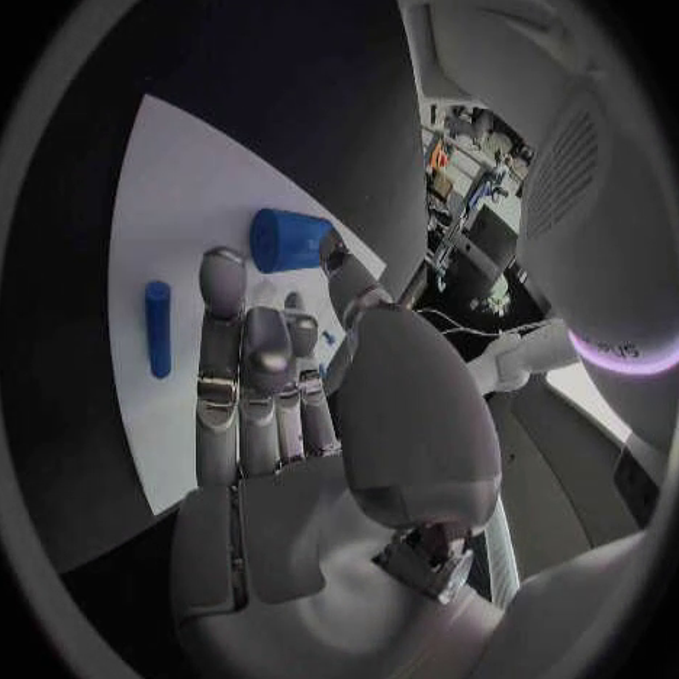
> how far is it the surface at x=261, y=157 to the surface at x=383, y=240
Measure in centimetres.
24.8 centimeters.
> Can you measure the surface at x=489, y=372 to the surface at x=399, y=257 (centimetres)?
33.4 centimeters.
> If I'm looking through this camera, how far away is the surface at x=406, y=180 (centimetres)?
24.4 centimeters.
